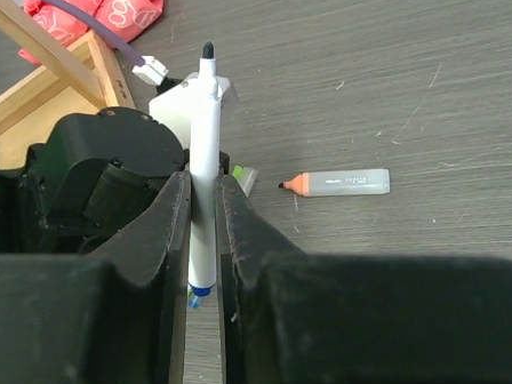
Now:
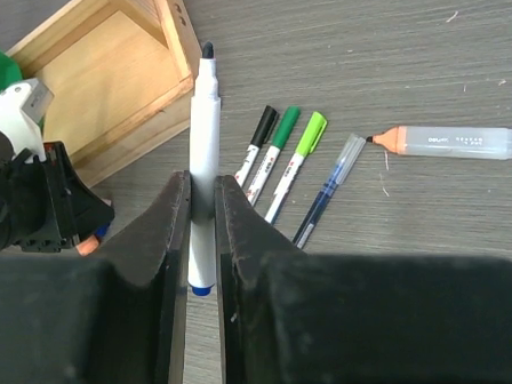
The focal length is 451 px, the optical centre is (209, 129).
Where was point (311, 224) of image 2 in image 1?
hidden
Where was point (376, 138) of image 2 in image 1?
[286, 184]
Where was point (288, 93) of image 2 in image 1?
hidden
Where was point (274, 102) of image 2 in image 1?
hidden
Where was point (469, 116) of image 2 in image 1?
[356, 161]
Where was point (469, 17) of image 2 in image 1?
[352, 85]
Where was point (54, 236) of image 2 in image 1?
hidden
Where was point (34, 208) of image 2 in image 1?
out of view
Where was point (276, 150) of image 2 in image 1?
hidden
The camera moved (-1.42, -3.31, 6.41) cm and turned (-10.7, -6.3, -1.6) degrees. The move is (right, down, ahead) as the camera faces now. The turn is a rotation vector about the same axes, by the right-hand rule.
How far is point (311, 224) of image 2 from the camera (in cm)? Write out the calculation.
In image 1: hidden, so can't triangulate
Depth by eye ≈ 37.6 cm
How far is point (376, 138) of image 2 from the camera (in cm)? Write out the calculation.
In image 1: (286, 184)
Lens distortion: small
Without the rotation = (286, 184) rotated by (10.7, 6.3, 1.6) degrees = (337, 103)
Shift in x = 337 - 376 = -39 px
Pixels from centre = 337 - 209 = 128 px
Depth = (focal length · move right - pixels from centre · move ahead) / shift = (451 · (-1.42) - 128 · 6.41) / (-39) = (-640.42 - 820.48) / (-39) = -1460.9 / (-39) = 37.5 cm
